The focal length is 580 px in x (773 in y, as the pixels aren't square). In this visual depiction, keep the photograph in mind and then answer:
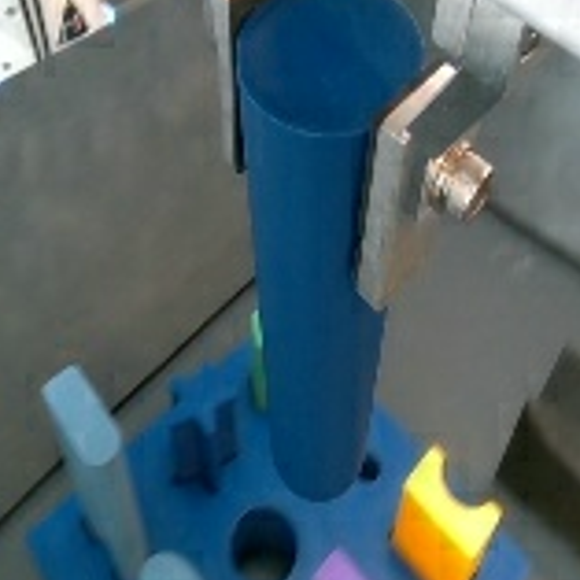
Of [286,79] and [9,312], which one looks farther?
[9,312]

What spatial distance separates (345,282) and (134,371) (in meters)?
0.360

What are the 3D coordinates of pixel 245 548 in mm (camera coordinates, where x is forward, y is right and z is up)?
(392, -31, -133)

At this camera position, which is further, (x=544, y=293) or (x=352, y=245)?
(x=544, y=293)

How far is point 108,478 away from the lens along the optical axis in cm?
28.4

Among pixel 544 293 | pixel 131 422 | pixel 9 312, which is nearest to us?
pixel 9 312

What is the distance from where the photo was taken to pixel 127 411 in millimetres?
472

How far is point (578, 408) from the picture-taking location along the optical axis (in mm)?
474

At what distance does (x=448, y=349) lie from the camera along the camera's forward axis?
1.718 feet

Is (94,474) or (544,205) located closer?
(94,474)

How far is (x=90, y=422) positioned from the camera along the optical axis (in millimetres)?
287

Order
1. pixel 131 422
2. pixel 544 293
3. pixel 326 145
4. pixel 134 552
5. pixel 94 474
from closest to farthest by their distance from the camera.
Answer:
pixel 326 145, pixel 94 474, pixel 134 552, pixel 131 422, pixel 544 293

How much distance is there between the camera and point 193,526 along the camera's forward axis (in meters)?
0.367

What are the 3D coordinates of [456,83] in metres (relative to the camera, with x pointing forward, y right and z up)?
(0.111, 0.031, 0.029)

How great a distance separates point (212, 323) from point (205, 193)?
0.289 ft

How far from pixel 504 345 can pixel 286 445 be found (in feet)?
1.219

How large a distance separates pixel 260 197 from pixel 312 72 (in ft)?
0.085

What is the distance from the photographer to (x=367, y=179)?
0.130 m

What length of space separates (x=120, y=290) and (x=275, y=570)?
0.691 ft

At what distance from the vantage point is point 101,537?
1.126 feet

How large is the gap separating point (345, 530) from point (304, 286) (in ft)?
0.817

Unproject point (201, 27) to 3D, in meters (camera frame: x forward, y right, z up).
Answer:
(0.534, -0.081, 0.180)

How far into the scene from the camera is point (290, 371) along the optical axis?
7.10 inches
